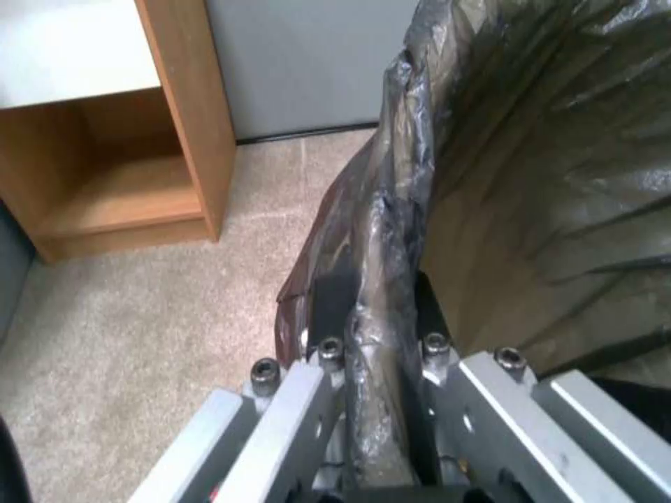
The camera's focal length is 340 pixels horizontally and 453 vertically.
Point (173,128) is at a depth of 96.3 cm.
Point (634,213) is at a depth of 18.6 cm.
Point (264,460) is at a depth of 7.1 cm.
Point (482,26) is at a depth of 12.6 cm.
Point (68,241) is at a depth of 77.0 cm.
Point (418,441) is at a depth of 8.7 cm.
